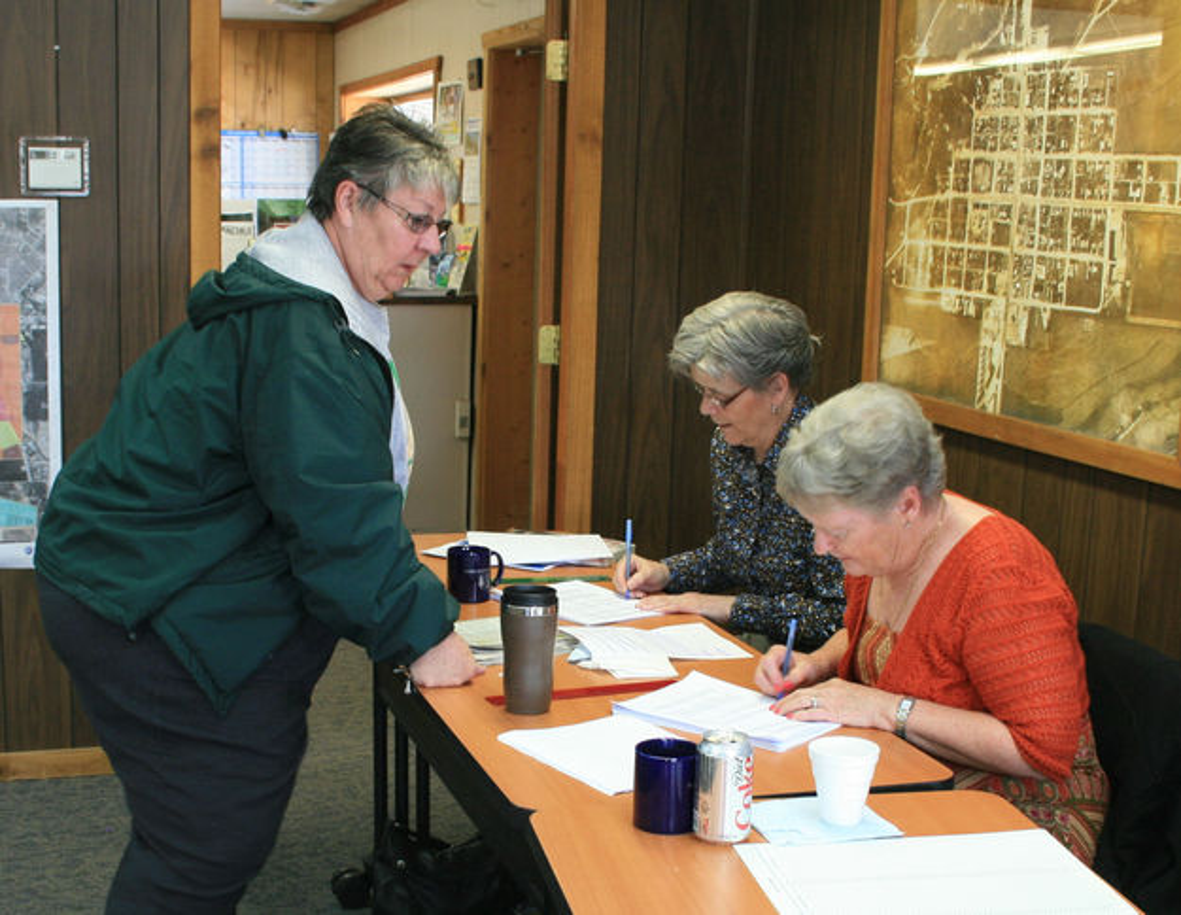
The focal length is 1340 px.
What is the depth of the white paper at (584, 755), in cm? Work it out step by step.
Opposite edges: (507, 731), (631, 792)
Real span ~ 18.8 cm
Apparent span = sqrt((631 - 507)**2 + (792 - 731)**2) = 138 px
Depth = focal length * real span / apparent span = 1340 * 18.8 / 138 = 182.6 cm
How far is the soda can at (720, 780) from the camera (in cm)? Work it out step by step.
Opposite edges: (727, 730), (721, 843)
Real span ~ 12.9 cm
Apparent span = sqrt((727 - 721)**2 + (843 - 730)**2) = 113 px
Depth = focal length * real span / apparent span = 1340 * 12.9 / 113 = 153.0 cm
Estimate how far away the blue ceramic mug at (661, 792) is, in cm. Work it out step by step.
Opposite edges: (666, 737), (663, 835)
Real span ~ 11.3 cm
Apparent span = sqrt((666 - 663)**2 + (835 - 737)**2) = 98 px
Depth = focal length * real span / apparent span = 1340 * 11.3 / 98 = 154.5 cm
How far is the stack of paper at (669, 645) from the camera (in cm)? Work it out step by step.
Opposite edges: (569, 657), (748, 651)
Real span ~ 31.3 cm
Apparent span = sqrt((748 - 569)**2 + (657 - 651)**2) = 179 px
Depth = focal length * real span / apparent span = 1340 * 31.3 / 179 = 234.3 cm
